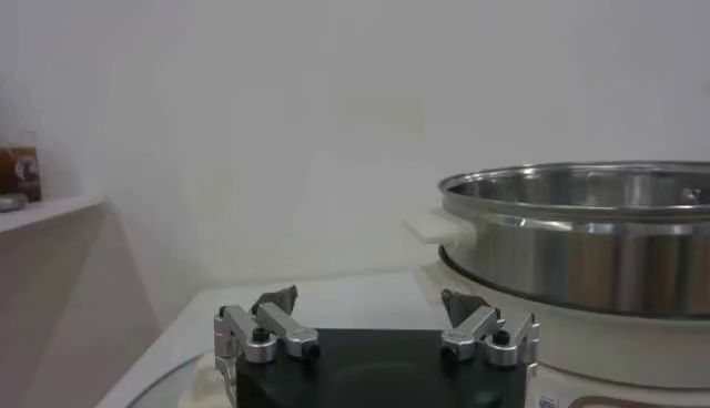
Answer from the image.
[INFO] more remote of the spot at pixel [669, 242] and the spot at pixel [81, 80]: The spot at pixel [81, 80].
[INFO] distance from camera to the spot at pixel [135, 181]: 703 millimeters.
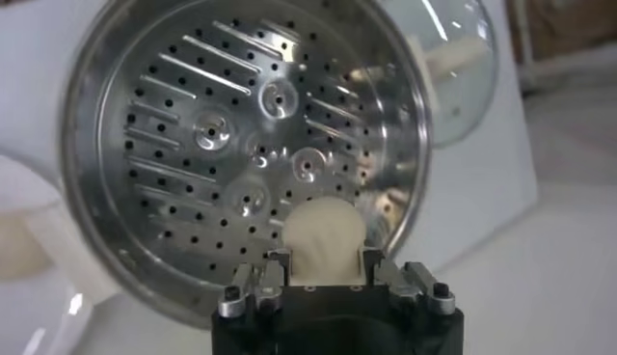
[INFO] more remote of the spot at pixel [292, 100] and the spot at pixel [460, 58]: The spot at pixel [460, 58].
[INFO] distance from camera to the spot at pixel [580, 304]: 454 millimeters.
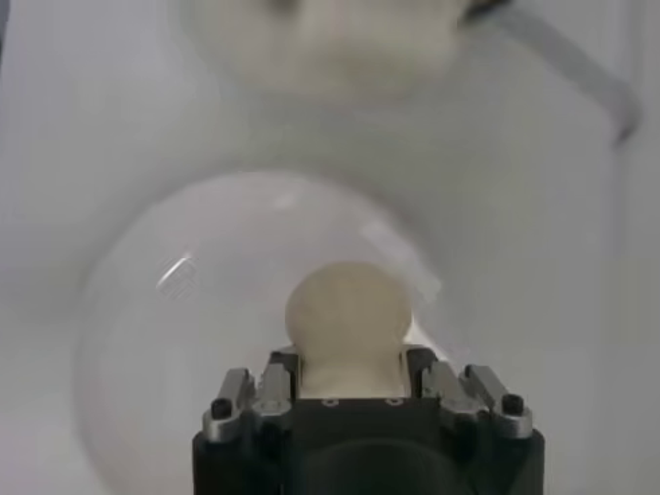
[INFO] more remote of the spot at pixel [137, 401] and the spot at pixel [502, 84]: The spot at pixel [502, 84].
[INFO] distance from camera to the spot at pixel [390, 267]: 384 millimeters.
